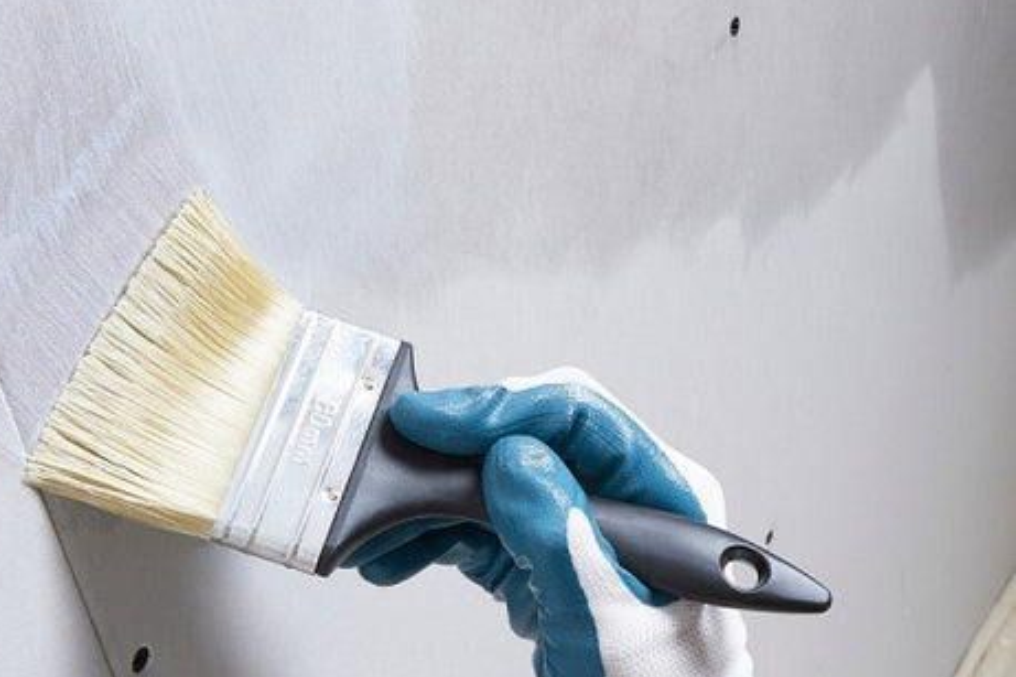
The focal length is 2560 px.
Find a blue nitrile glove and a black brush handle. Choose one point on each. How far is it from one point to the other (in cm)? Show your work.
Blue nitrile glove: pixel (609, 622), depth: about 80.4 cm
Black brush handle: pixel (624, 525), depth: about 80.1 cm
Difference in the image plane: about 3.1 cm
Depth difference = 80.4 - 80.1 = 0.3 cm
Straight-line distance = sqrt(difference in the image plane^2 + depth difference^2) = sqrt(3.1^2 + 0.3^2) = 3.1 cm
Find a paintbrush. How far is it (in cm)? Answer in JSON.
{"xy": [303, 433], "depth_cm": 78.0}
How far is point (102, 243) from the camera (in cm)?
78.0
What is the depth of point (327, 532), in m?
0.771
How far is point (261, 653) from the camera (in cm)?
87.4
